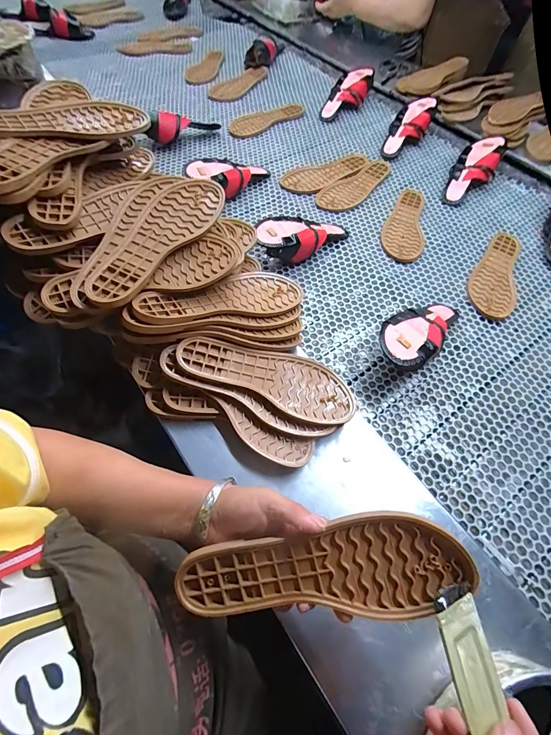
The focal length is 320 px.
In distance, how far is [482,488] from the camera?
45.3cm

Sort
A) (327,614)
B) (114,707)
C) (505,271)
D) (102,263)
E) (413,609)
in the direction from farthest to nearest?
1. (505,271)
2. (102,263)
3. (327,614)
4. (413,609)
5. (114,707)

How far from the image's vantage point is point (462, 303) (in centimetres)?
61.5

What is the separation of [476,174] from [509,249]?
0.710ft

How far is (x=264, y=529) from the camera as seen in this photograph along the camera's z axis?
29.0 centimetres

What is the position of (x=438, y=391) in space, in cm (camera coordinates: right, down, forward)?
(26.3, 3.9, 52.5)

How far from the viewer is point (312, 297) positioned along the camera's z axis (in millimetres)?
613

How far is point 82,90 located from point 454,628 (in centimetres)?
79.7

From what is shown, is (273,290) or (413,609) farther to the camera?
(273,290)

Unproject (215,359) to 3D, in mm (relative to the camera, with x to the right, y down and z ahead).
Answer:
(-84, -11, 453)

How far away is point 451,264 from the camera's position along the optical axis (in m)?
0.663

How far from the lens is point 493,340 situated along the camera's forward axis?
577 millimetres

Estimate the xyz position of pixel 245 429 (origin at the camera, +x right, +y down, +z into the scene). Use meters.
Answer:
(-0.041, 0.083, 0.433)

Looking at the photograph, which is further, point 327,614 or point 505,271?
point 505,271

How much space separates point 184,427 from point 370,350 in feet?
1.075

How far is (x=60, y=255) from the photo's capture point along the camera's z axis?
17.07 inches

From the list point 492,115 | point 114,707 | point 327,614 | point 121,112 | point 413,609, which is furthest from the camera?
point 492,115

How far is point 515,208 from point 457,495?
2.256 ft

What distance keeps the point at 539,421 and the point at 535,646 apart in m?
0.293

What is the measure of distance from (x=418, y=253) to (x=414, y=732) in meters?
0.705

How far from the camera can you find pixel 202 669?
13.00 inches

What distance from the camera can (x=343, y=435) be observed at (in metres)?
0.463

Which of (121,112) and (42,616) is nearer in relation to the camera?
(42,616)
